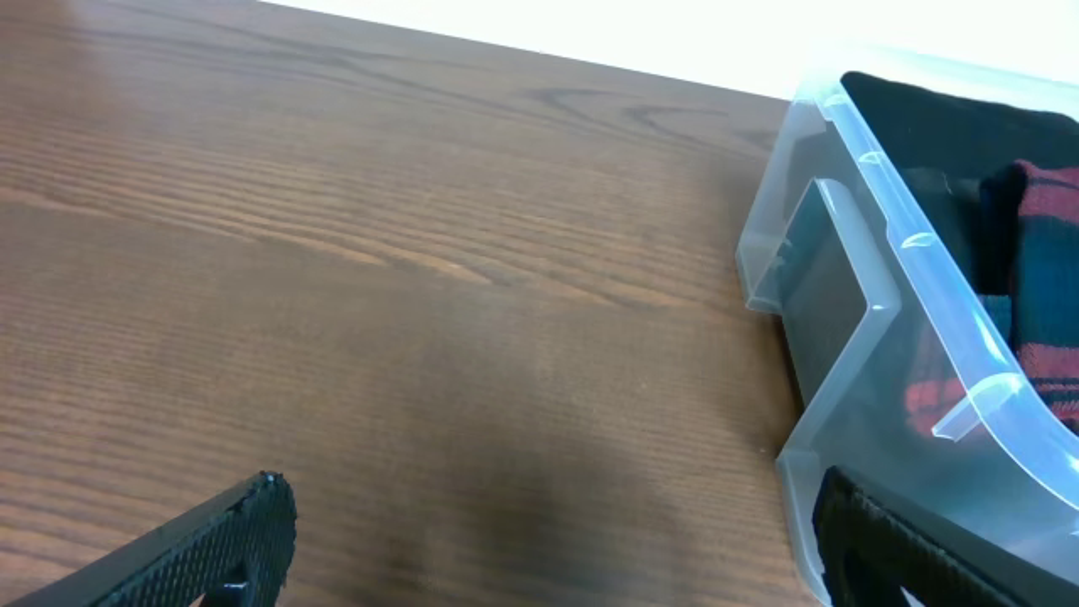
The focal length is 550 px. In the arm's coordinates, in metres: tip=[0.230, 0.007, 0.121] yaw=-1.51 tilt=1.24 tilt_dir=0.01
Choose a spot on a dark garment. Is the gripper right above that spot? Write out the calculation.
Dark garment: at (1029, 194)
Spot straight below the gripper: below the picture
Error right in the picture ~ 0.182 m
Error up in the picture ~ 0.129 m
Picture right, in the arm's axes = (cos(yaw), sin(yaw)) = (cos(-1.51), sin(-1.51)) = (0.061, -0.998)
Picture up, in the arm's axes = (-sin(yaw), cos(yaw)) = (0.998, 0.061)
Move = error right * picture right + error up * picture up = 0.182 * (0.061, -0.998) + 0.129 * (0.998, 0.061) = (0.140, -0.174) m
Goal = tip + move = (0.230, 0.007) + (0.140, -0.174) = (0.370, -0.167) m
Length of the move = sqrt(0.140**2 + (-0.174)**2) = 0.223 m
Lined up (within 0.02 m)? 0.223 >= 0.02, so no
